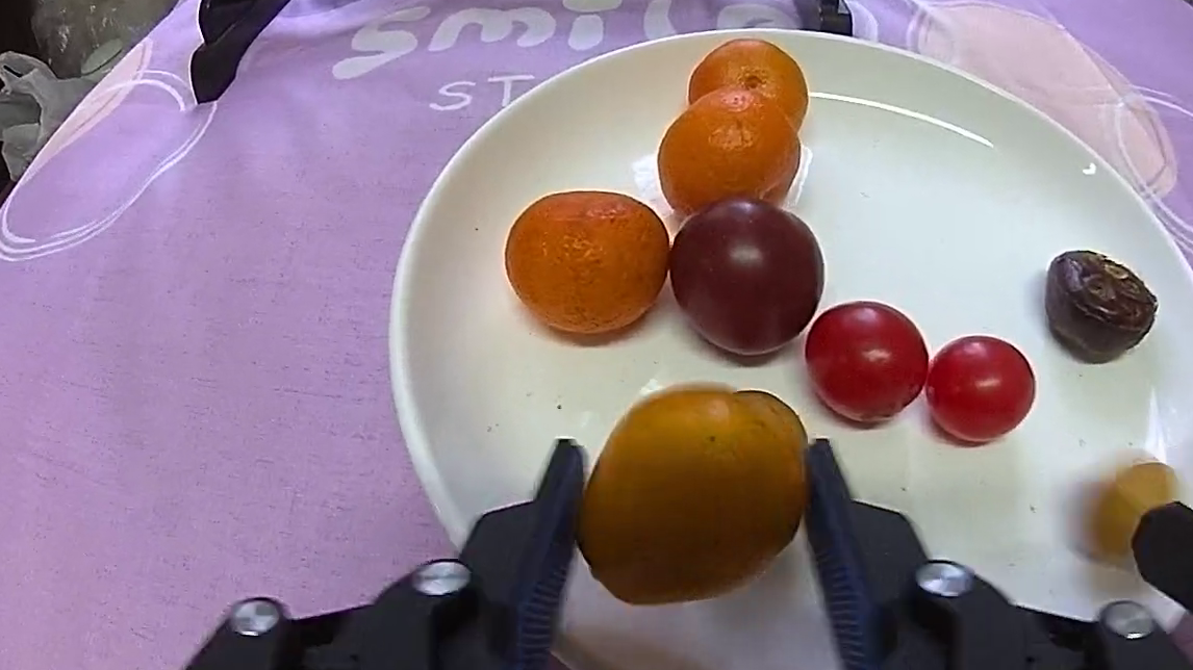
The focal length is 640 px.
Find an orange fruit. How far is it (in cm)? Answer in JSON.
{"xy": [693, 496], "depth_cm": 9.9}
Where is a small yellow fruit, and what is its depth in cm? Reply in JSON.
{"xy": [1131, 505], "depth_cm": 12.7}
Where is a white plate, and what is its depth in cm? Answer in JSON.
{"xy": [961, 158], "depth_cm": 23.7}
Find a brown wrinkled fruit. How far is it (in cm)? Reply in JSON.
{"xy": [1099, 305], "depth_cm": 17.1}
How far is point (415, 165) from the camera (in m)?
0.225
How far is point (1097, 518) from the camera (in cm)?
13.6
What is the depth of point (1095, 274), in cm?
17.8
